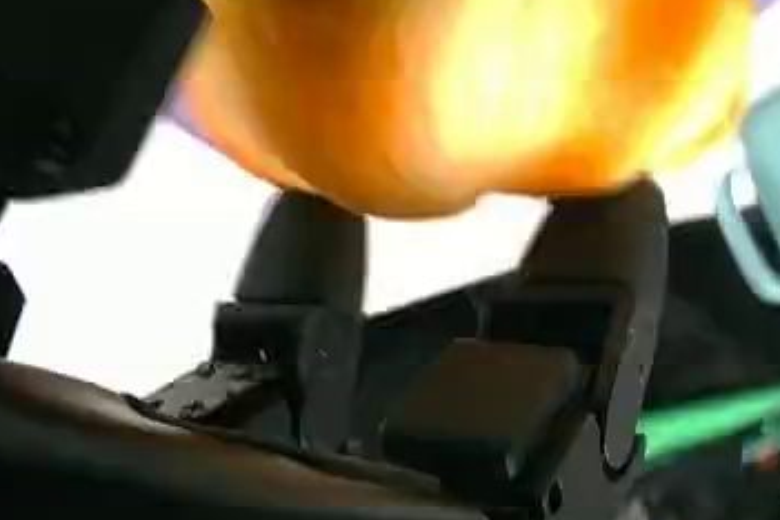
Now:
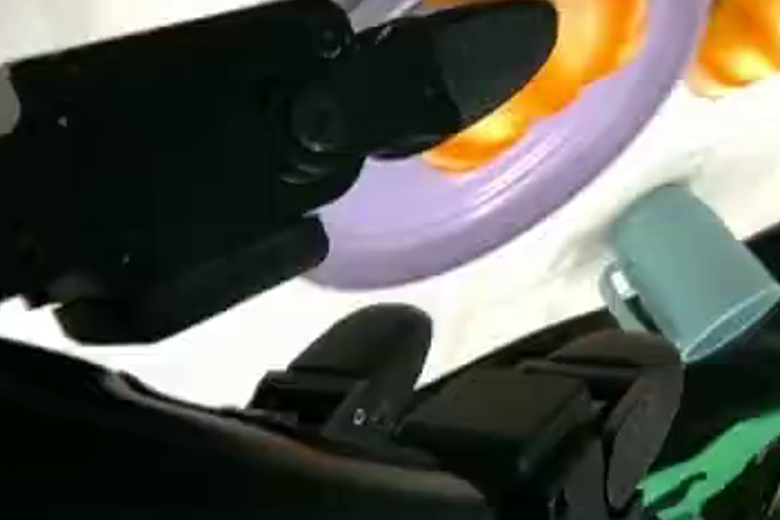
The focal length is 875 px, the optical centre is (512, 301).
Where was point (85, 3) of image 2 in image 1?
out of view
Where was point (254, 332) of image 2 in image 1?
[212, 211]
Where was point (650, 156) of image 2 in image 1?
out of view
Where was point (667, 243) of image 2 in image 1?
out of view
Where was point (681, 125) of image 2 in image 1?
out of view
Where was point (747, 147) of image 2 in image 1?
out of view
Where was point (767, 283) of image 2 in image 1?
out of view
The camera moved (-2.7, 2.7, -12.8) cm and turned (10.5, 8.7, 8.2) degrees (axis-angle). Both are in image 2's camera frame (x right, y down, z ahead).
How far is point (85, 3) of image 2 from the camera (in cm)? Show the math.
Same point in image 1: out of view, so can't triangulate
Estimated depth ≈ 22.5 cm
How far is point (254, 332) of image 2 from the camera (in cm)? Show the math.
Same point in image 1: (212, 211)
Lens distortion: small
Corrected for the turn = (212, 211) rotated by (-10.5, -8.7, -8.2) degrees = (54, 428)
Shift in x = 54 − 254 = -200 px
Pixels from centre = 54 − 512 = -458 px
Depth = (focal length × move right − pixels from centre × move ahead) / shift = (875 × (-2.7) − (-458) × (-12.8)) / (-200) = (-2362.5 − 5862.4) / (-200) = -8224.9 / (-200) = 41.1 cm
